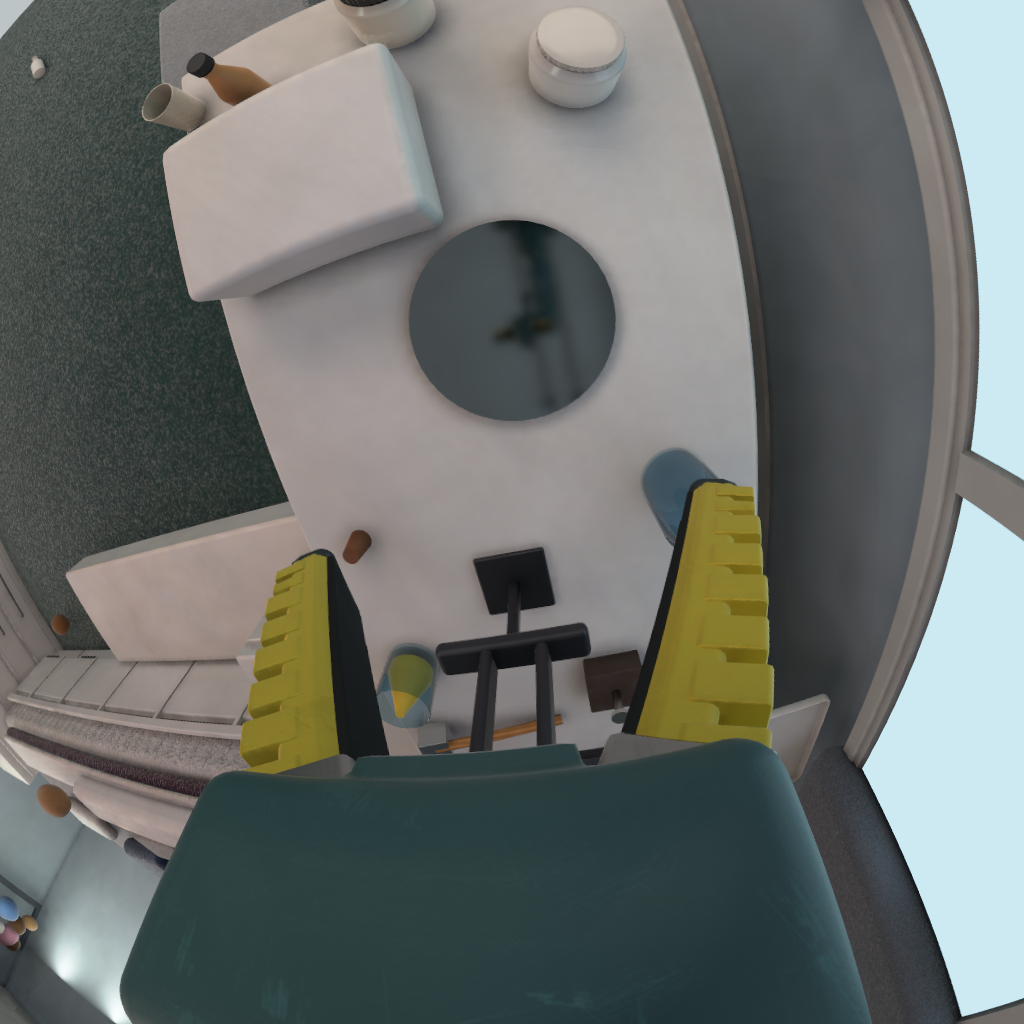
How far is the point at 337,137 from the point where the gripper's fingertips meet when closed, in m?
0.47

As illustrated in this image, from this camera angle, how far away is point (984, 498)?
38.9 centimetres

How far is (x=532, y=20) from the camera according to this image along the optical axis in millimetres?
362

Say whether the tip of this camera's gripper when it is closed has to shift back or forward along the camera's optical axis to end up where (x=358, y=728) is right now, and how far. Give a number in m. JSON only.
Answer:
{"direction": "back", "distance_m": 0.061}

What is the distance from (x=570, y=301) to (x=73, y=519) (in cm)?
256.0

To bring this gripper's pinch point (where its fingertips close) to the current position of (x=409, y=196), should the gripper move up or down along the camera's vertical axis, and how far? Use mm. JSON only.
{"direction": "up", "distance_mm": 318}

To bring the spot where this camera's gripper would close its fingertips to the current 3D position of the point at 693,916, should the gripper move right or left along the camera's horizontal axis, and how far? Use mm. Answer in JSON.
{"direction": "right", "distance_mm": 16}

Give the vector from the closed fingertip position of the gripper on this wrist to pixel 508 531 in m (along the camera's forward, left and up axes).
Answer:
(0.548, 0.005, -0.015)

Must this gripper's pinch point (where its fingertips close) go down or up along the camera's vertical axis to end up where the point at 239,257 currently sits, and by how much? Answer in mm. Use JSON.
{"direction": "up", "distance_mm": 288}

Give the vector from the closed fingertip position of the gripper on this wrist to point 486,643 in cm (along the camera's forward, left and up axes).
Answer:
(43.1, 3.2, -15.2)

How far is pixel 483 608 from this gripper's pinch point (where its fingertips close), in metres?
0.63

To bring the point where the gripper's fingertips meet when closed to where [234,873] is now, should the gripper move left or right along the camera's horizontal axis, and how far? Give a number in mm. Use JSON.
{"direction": "left", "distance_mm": 31}

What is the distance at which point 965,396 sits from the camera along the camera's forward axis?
397mm

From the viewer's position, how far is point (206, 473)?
1505 millimetres

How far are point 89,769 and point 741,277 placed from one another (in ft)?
8.51

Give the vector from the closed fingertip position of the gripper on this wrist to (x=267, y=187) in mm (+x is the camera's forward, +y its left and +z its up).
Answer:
(219, 256, 353)

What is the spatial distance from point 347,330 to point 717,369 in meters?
0.50

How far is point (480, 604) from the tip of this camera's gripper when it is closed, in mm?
626

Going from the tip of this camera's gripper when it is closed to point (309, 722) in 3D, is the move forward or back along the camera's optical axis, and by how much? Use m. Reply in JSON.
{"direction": "back", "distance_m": 0.068}

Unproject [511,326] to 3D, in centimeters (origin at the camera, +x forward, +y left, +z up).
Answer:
(54.8, 0.1, 23.0)
